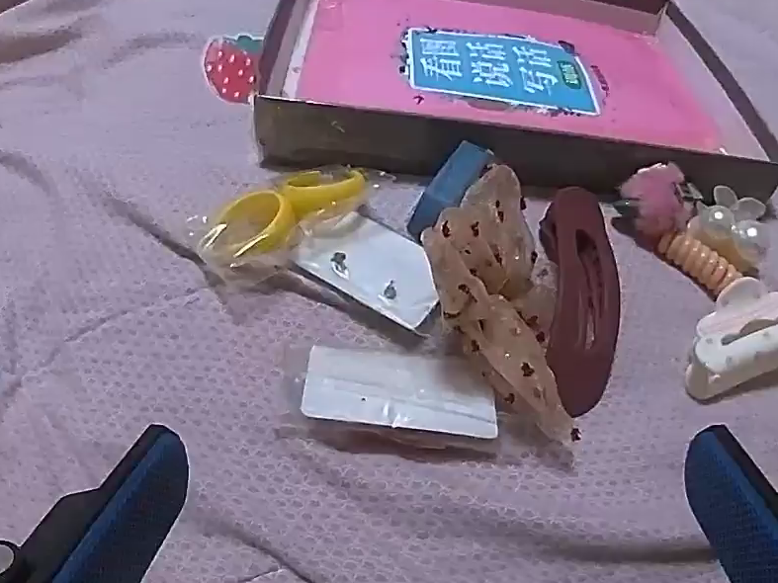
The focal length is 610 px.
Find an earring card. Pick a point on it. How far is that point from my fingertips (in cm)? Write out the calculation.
Where the fingertips would meet: pixel (430, 427), depth ≈ 13.1 cm
Earring card: pixel (397, 399), depth ≈ 21.4 cm
Ahead = object depth - fingertip depth = 21.4 - 13.1 = 8.3 cm
Right of the fingertips ≈ -1.2 cm
Down from the fingertips ≈ 1.2 cm
Straight-line distance = √(ahead² + right² + down²) = √(8.3² + (-1.2)² + 1.2²) = 8.5 cm
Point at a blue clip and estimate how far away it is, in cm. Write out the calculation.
Position in the image: (447, 182)
Edges: (407, 233), (482, 146)
Size in the image = √((482 - 407)² + (233 - 146)²) = 115 px
True size ≈ 5.3 cm
Distance from the camera = focal length · true size / size in the image = 610 · 5.3 / 115 = 28.1 cm
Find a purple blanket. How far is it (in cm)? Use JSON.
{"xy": [37, 152], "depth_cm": 27.4}
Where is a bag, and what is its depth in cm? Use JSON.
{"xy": [274, 216], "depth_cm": 25.1}
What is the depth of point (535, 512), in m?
0.199
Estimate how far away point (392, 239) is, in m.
0.264
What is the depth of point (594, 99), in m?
0.382
